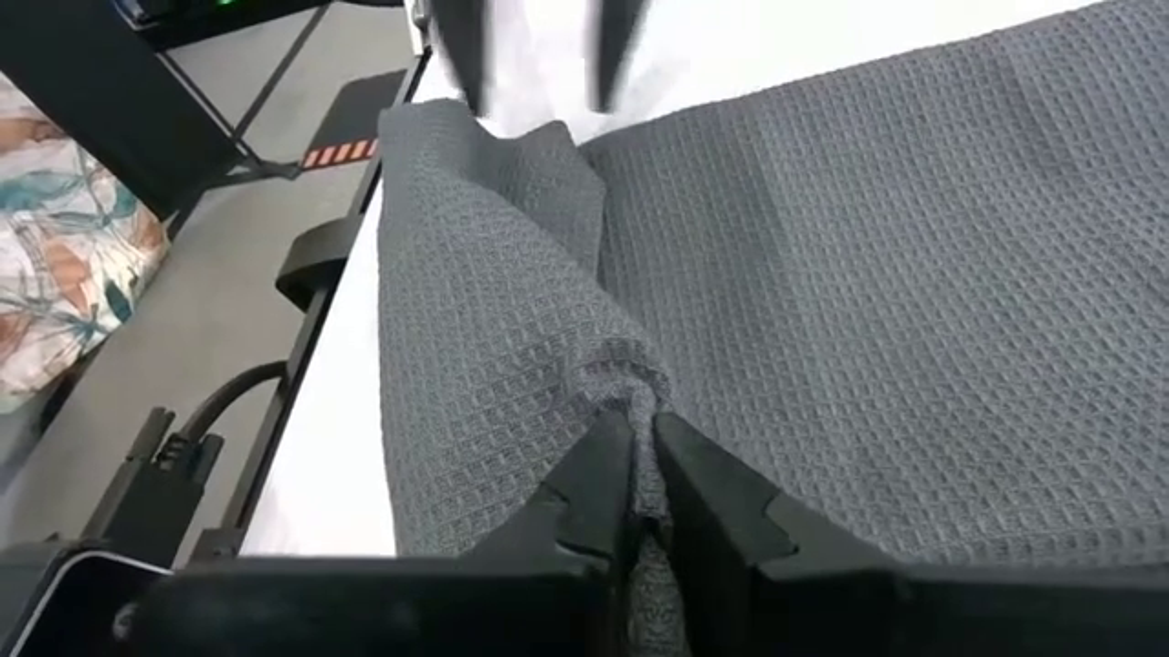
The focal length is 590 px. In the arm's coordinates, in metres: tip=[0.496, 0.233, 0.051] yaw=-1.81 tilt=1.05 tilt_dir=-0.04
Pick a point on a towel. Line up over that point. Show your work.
Towel: pixel (631, 380)
Where the gripper would land: (688, 516)
Gap right in the picture ≈ -0.001 m
Gap up in the picture ≈ 0.009 m
Picture right, in the arm's axes = (cos(yaw), sin(yaw)) = (cos(-1.81), sin(-1.81)) = (-0.237, -0.972)
Picture up, in the arm's axes = (-sin(yaw), cos(yaw)) = (0.972, -0.237)
Move = gap right × picture right + gap up × picture up = -0.001 × (-0.237, -0.972) + 0.009 × (0.972, -0.237) = (0.009, -0.001) m
Goal = tip + move = (0.496, 0.233) + (0.009, -0.001) = (0.505, 0.232) m
Length of the move = √(0.009² + (-0.001)²) = 0.009 m
Lined up already (within 0.02 m)? 0.009 < 0.02, so yes
